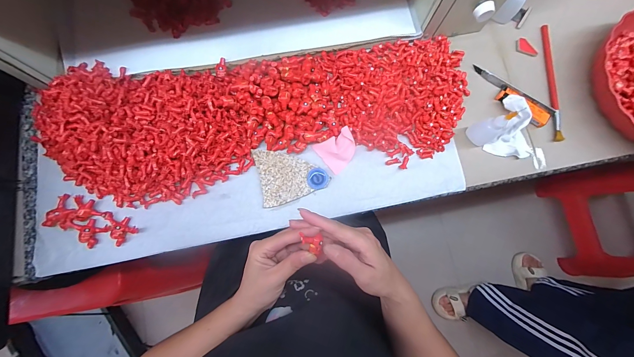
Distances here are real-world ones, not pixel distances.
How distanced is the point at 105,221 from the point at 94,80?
19.9 cm

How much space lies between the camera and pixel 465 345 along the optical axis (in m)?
1.048

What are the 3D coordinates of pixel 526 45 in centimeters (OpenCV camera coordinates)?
(34.3, -21.8, 44.7)

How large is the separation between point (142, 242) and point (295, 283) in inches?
8.61

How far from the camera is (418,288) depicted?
1067mm

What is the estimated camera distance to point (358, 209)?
39.1 centimetres

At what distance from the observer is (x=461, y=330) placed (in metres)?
1.056

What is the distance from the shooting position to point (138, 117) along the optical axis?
0.379 metres

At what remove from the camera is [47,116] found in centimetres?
37.5

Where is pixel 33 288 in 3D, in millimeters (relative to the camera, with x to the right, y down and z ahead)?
(-548, 214, 527)

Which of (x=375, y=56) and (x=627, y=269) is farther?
(x=627, y=269)

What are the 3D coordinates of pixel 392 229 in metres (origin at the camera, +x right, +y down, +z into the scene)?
(0.310, 0.208, 1.115)

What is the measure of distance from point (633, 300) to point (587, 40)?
752 millimetres

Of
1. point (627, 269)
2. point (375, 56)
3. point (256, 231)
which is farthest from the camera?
point (627, 269)

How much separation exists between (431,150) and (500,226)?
0.809 meters

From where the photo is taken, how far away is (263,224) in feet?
1.259

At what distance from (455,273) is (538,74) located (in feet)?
2.660

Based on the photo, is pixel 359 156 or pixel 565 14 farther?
pixel 565 14

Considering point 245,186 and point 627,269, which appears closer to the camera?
point 245,186

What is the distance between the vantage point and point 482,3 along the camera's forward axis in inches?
14.76

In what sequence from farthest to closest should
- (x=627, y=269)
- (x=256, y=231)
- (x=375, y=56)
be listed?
(x=627, y=269), (x=375, y=56), (x=256, y=231)

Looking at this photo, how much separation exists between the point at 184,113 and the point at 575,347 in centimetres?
103.0

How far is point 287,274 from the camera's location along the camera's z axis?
0.977ft
